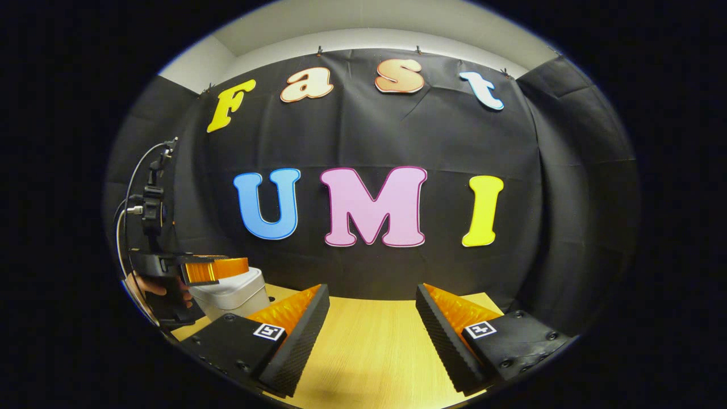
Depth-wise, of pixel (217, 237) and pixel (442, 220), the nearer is pixel (442, 220).
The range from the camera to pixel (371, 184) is 55.0 cm.
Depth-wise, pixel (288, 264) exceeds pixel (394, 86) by 18.3 cm.
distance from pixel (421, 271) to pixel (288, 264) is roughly 53.6 cm
